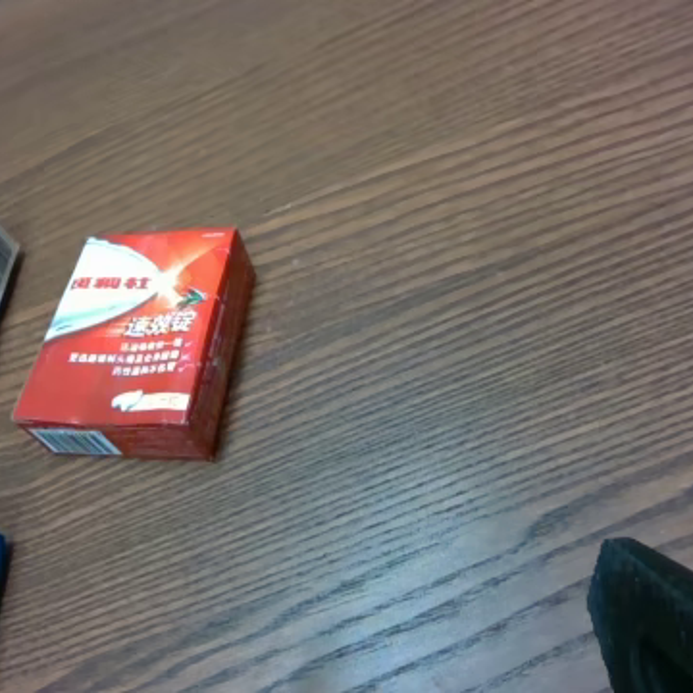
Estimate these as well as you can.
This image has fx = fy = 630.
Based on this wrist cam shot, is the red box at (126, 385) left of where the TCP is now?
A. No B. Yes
B

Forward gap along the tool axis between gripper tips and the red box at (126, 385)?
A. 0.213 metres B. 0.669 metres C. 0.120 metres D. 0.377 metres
C

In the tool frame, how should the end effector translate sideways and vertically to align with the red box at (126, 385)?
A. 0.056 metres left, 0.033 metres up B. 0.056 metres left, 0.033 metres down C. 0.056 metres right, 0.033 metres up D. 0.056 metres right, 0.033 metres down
B

